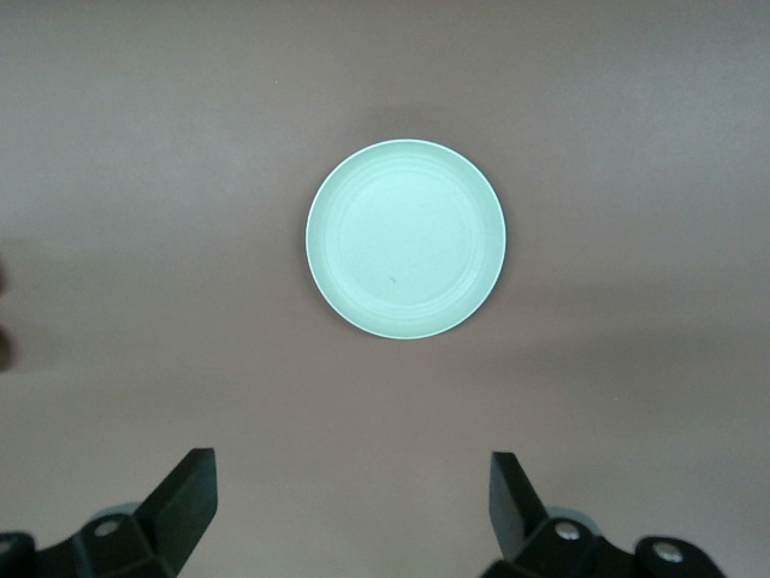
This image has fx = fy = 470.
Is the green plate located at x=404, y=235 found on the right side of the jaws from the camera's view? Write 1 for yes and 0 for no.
1
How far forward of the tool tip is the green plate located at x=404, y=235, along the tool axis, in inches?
15.5 inches
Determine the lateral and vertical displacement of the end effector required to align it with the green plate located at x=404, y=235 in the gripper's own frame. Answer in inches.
right: 1.3 inches; up: 3.1 inches
